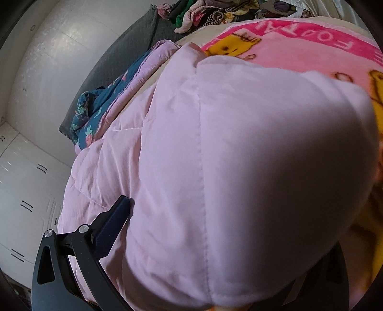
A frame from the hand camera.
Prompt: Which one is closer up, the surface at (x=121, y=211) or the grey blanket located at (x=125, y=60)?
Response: surface at (x=121, y=211)

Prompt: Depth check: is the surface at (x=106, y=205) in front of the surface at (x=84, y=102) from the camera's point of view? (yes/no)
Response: yes

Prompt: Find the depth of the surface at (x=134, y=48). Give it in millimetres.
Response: 1287

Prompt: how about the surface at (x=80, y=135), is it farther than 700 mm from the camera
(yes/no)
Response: yes

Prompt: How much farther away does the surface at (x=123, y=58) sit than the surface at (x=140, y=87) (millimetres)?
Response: 402

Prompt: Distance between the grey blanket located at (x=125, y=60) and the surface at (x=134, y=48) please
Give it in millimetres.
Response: 186

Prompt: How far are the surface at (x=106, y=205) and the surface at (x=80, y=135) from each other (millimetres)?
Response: 1438

